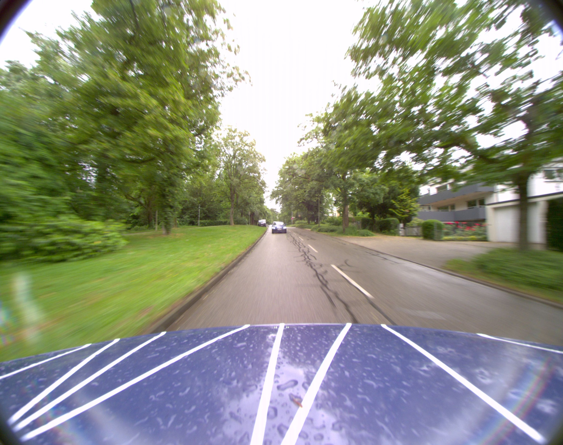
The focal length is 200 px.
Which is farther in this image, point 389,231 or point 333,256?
point 389,231

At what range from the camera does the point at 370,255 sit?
10.3 metres

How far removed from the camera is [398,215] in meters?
20.6

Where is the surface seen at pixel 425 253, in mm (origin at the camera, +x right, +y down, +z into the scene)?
(7519, 1499, 10412)

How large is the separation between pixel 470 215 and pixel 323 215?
23375 mm

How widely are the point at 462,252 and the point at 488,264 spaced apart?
16.7 ft

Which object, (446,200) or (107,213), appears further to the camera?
(446,200)

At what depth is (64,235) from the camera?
691 cm

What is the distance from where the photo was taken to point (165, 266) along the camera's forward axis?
667cm

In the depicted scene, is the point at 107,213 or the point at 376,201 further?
the point at 376,201

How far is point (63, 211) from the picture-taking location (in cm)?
687

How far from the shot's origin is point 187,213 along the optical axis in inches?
1447

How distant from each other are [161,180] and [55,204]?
7.78m

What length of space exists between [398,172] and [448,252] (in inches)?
194

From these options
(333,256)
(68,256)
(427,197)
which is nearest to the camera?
(68,256)

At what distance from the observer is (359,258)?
30.9ft

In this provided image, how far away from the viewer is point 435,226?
558 inches

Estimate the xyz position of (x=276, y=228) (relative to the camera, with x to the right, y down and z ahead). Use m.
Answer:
(-0.71, 0.41, 24.22)

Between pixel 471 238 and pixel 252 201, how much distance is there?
1156 inches

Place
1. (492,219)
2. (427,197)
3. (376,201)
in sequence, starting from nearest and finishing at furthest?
(492,219) < (376,201) < (427,197)

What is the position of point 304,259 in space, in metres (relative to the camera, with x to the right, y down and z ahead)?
(0.96, 1.55, 8.81)

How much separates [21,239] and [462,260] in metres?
15.2

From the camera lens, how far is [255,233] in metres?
21.1
